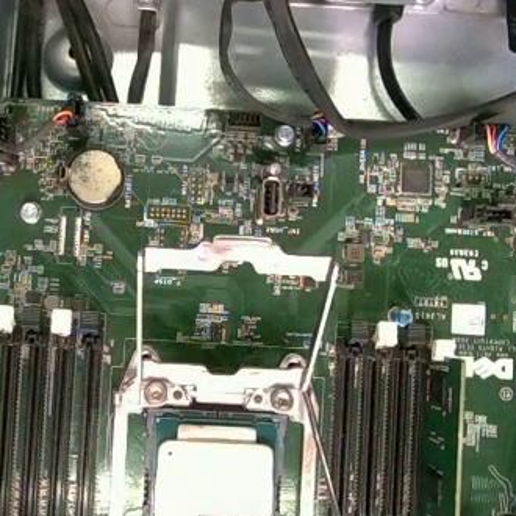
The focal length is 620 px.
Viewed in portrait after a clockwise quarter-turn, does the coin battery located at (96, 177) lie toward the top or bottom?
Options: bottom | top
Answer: top
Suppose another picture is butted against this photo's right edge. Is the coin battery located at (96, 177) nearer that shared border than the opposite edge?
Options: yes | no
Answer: no
